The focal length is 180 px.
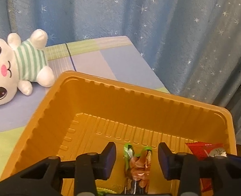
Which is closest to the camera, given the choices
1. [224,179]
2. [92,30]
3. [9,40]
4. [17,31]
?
[224,179]

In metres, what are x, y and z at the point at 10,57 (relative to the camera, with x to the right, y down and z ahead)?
(-0.198, -0.073, 0.267)

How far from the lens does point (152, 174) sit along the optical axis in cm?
23.3

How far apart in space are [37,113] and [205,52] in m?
0.99

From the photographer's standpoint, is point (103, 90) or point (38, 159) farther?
point (103, 90)

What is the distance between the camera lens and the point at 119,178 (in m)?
0.23

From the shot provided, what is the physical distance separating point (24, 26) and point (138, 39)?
43.2 cm

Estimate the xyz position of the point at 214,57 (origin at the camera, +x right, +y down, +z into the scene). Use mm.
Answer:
(559, -253, 940)

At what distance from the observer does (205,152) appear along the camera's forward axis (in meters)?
0.17

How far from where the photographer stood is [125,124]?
28.9cm

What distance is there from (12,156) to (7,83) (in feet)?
0.51

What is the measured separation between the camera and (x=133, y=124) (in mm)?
286

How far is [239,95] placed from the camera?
1.00m

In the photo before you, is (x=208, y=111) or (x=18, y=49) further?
(x=18, y=49)

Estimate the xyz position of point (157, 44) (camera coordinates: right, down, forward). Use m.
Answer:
(0.158, -0.231, 0.728)

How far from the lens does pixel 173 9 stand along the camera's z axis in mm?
604

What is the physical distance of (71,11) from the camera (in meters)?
0.47

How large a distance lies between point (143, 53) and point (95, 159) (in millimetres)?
685

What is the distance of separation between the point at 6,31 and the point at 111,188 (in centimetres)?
45.5

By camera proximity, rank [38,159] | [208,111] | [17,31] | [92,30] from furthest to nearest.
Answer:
[92,30] → [17,31] → [208,111] → [38,159]

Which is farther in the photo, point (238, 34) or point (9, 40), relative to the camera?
point (238, 34)

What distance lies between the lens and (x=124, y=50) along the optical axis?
0.45 m

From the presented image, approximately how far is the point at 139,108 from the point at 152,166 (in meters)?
0.09
